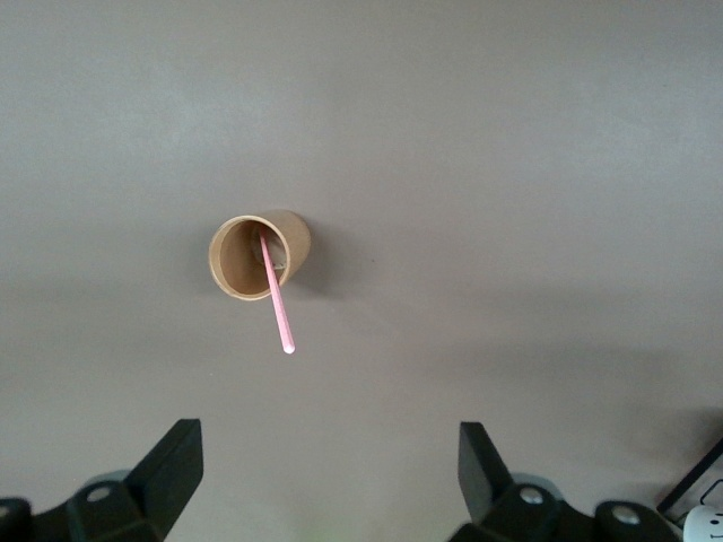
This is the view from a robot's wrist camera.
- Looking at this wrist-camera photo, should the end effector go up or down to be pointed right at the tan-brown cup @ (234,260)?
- up
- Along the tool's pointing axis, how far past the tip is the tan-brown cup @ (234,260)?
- roughly 305 millimetres
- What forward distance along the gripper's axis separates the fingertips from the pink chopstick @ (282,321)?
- roughly 225 millimetres
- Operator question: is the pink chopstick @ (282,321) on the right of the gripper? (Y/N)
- N
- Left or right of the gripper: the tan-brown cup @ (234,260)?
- left
